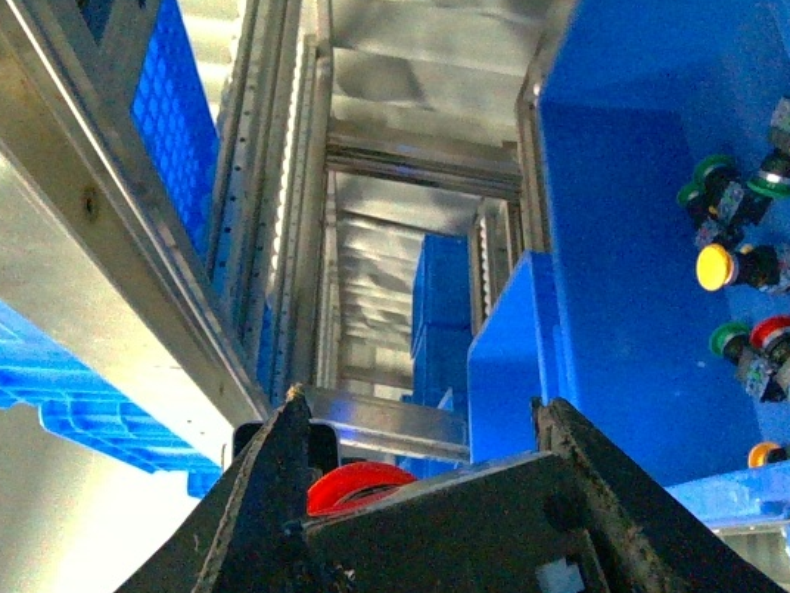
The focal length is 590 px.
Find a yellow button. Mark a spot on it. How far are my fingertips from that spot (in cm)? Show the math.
Where the fingertips would meet: at (427, 416), depth: about 10.0 cm
Yellow button: at (714, 264), depth: about 46.6 cm
Ahead = object depth - fingertip depth = 46.6 - 10.0 = 36.6 cm
Right of the fingertips: about 25.9 cm
Down from the fingertips: about -3.8 cm
Straight-line distance = sqrt(ahead^2 + right^2 + down^2) = sqrt(36.6^2 + 25.9^2 + (-3.8)^2) = 45.0 cm
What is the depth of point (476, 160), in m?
1.334
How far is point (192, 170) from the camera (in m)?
0.563
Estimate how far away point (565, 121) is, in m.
0.655
